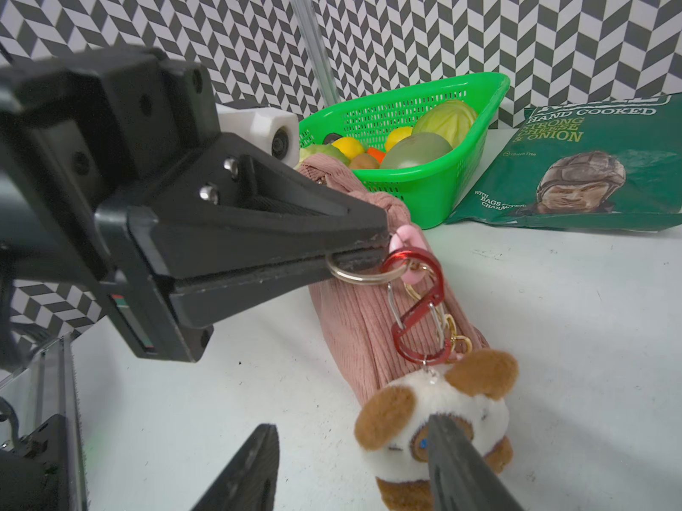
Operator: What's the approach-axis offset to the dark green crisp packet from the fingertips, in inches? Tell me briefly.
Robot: About 9.2 inches.
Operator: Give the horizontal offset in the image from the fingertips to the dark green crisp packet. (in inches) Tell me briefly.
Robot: 9.9 inches right or so.
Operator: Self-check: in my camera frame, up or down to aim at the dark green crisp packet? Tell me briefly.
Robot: Camera frame says up.
